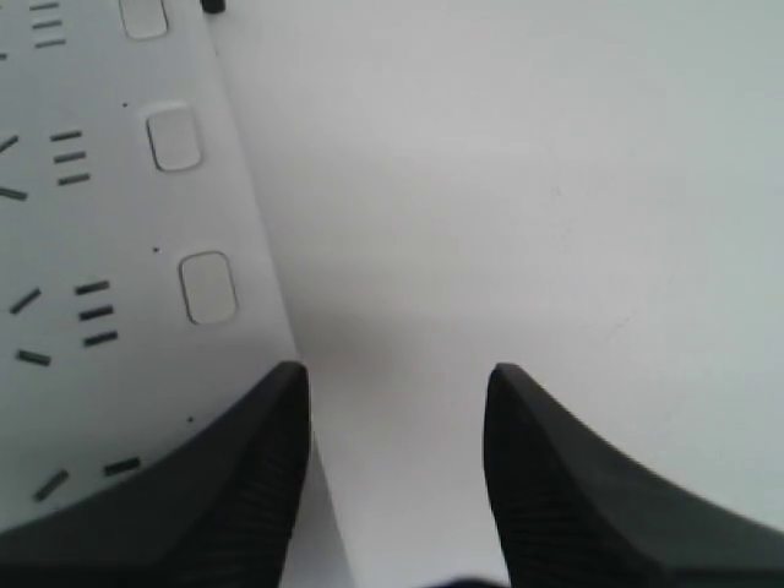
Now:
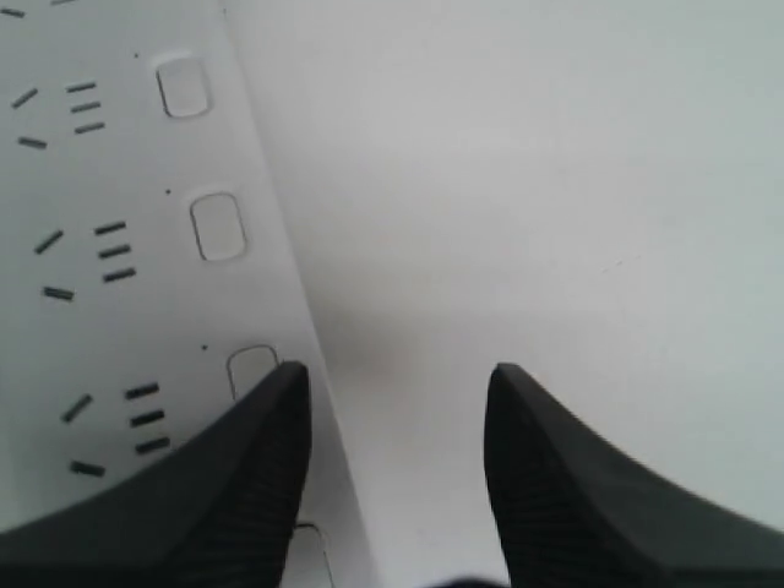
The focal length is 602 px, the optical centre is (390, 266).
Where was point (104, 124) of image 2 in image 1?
[90, 173]
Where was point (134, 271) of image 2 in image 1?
[117, 336]
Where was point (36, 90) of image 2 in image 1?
[17, 134]
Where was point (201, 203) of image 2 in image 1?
[192, 262]
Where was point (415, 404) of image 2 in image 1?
[409, 470]
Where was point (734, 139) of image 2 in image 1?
[736, 196]
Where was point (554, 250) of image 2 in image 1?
[554, 308]
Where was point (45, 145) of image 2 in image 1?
[26, 195]
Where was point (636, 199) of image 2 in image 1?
[637, 256]
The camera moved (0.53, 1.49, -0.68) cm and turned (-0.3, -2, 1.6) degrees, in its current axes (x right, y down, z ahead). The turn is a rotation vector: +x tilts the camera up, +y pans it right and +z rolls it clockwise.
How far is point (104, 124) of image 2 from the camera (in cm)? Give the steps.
In image 1: (90, 173)
Lens distortion: small
With the camera's turn undone = (90, 173) rotated by (0.3, 2, -1.6) degrees = (113, 179)
Disparity in y = 179 - 124 = 55 px
Pixels from centre = 179 - 266 = -87 px
Depth = (focal length * move down - pixels from centre * move ahead) / disparity = (602 * 1.49 - (-87) * (-0.68)) / 55 = (896.98 - 59.16) / 55 = 837.82 / 55 = 15.2 cm
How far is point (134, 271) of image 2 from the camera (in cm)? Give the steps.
In image 1: (117, 336)
Lens distortion: small
With the camera's turn undone = (117, 336) rotated by (0.3, 2, -1.6) degrees = (144, 339)
Disparity in y = 339 - 271 = 68 px
Pixels from centre = 339 - 266 = 73 px
Depth = (focal length * move down - pixels from centre * move ahead) / disparity = (602 * 1.49 - 73 * (-0.68)) / 68 = (896.98 - (-49.64)) / 68 = 946.62 / 68 = 13.9 cm
